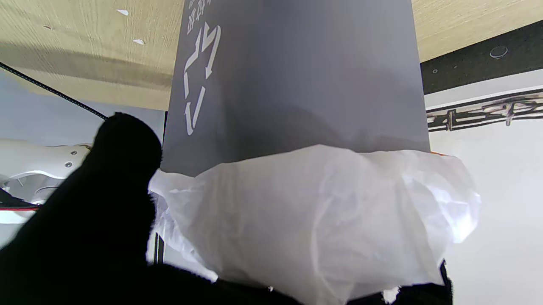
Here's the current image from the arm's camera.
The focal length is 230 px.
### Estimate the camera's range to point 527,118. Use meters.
Around 0.350 meters.

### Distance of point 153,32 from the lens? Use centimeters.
Roughly 34.6 centimeters from the viewpoint.

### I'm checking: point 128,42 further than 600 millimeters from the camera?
No

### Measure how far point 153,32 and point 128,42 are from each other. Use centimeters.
approx 6.4 centimeters

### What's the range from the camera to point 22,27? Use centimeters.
The depth is 34.2 centimeters.

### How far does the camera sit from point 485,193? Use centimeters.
The camera is 37.8 centimeters from point 485,193.

